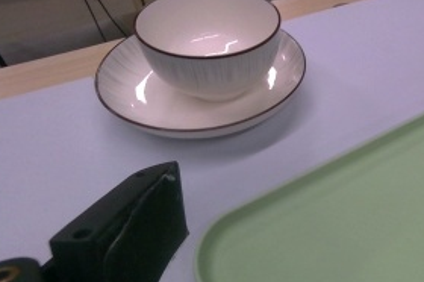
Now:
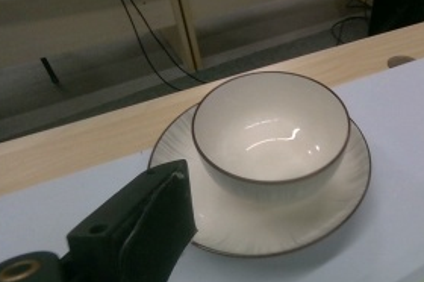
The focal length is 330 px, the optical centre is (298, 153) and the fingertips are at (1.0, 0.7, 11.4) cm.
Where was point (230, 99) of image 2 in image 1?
[171, 11]
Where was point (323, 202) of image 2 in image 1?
[263, 99]
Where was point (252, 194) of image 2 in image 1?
[191, 76]
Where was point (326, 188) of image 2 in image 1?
[266, 91]
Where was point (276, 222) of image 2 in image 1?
[221, 115]
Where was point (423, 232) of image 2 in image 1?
[354, 122]
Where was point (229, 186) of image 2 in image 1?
[169, 68]
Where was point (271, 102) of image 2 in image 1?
[211, 16]
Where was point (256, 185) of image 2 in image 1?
[192, 62]
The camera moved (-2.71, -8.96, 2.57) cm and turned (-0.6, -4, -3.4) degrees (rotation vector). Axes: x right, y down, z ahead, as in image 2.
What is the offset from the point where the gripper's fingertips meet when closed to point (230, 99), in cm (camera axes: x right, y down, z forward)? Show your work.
Match in image 1: (171, 11)
Lens distortion: small
Without the rotation = (171, 11) rotated by (0.6, 4, 3.4) degrees = (205, 4)
Shift in y = 4 - 99 = -95 px
Pixels from centre = 4 - 153 = -149 px
Depth = (focal length * move down - pixels from centre * move ahead) / shift = (330 * (-8.96) - (-149) * 2.57) / (-95) = (-2956.8 - (-382.93)) / (-95) = -2573.87 / (-95) = 27.1 cm
Right of the camera = (x - centre x) * depth / focal length = (230 - 298) * 27.1 / 330 = -5.6 cm
Down from the camera = (y - centre y) * depth / focal length = (99 - 153) * 27.1 / 330 = -4.4 cm
From the fingertips = (right, down, depth) - fingertips = (-5.6, -4.4, 27.1) - (1.0, 0.7, 11.4) = (-6.6, -5.1, 15.7) cm
Is that point where the fingertips would close? no
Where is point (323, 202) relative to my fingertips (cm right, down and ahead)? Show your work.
Match in image 1: (263, 99)
Lens distortion: small
Without the rotation = (263, 99) rotated by (0.6, 4, 3.4) degrees = (289, 94)
Shift in y = 94 - 202 = -108 px
Pixels from centre = 94 - 153 = -59 px
Depth = (focal length * move down - pixels from centre * move ahead) / shift = (330 * (-8.96) - (-59) * 2.57) / (-108) = (-2956.8 - (-151.63)) / (-108) = -2805.17 / (-108) = 26.0 cm
Right of the camera = (x - centre x) * depth / focal length = (323 - 298) * 26.0 / 330 = 2.0 cm
Down from the camera = (y - centre y) * depth / focal length = (202 - 153) * 26.0 / 330 = 3.9 cm
From the fingertips = (right, down, depth) - fingertips = (2.0, 3.9, 26.0) - (1.0, 0.7, 11.4) = (1.0, 3.2, 14.6) cm
Is that point where the fingertips would close? no
